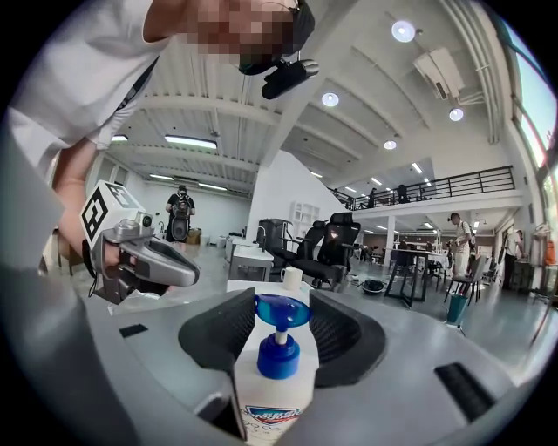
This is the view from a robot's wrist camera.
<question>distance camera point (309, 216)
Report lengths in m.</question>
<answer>About 4.43 m.</answer>
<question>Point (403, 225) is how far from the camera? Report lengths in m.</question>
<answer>The camera is 5.11 m from point (403, 225).</answer>
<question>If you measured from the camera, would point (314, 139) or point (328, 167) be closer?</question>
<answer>Point (314, 139), it seems.</answer>
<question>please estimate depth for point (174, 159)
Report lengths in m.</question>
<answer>Close to 3.46 m.</answer>
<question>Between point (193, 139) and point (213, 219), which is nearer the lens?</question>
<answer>Point (193, 139) is closer to the camera.</answer>
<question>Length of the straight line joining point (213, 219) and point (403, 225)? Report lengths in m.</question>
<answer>About 9.02 m, straight-line.</answer>
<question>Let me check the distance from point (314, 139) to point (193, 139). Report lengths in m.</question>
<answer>About 5.87 m.</answer>
